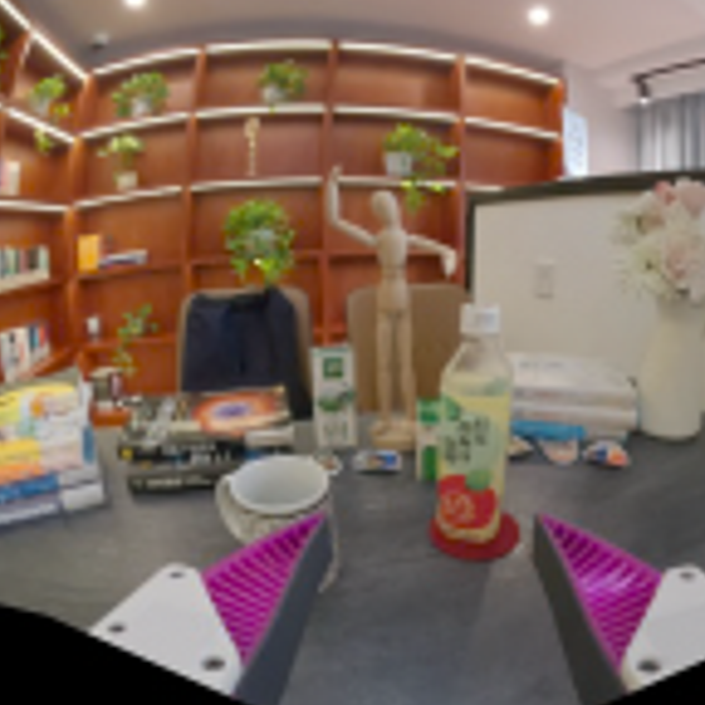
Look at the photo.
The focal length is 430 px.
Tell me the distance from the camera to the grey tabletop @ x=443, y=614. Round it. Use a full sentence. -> The range from the camera to the grey tabletop @ x=443, y=614 is 0.3 m.
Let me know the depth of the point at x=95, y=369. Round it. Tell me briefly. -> The depth of the point at x=95, y=369 is 2.4 m.
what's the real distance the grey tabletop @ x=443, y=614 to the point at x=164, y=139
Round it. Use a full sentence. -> Measured in 3D, the distance from the grey tabletop @ x=443, y=614 to the point at x=164, y=139 is 2.7 m.
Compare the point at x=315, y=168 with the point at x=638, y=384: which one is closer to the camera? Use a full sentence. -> Of the point at x=315, y=168 and the point at x=638, y=384, the camera is closer to the point at x=638, y=384.
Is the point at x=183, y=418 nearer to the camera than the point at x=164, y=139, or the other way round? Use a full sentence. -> Of the two, the point at x=164, y=139 and the point at x=183, y=418, the one nearest the camera is the point at x=183, y=418.
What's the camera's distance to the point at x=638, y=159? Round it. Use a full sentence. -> Relative to the camera, the point at x=638, y=159 sits at a depth of 2.3 m.
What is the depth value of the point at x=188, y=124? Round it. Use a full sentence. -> From the viewpoint of this photo, the point at x=188, y=124 is 2.0 m away.
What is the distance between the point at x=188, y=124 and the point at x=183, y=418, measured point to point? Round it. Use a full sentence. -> distance from the point at x=188, y=124 to the point at x=183, y=418 is roughly 2.2 m
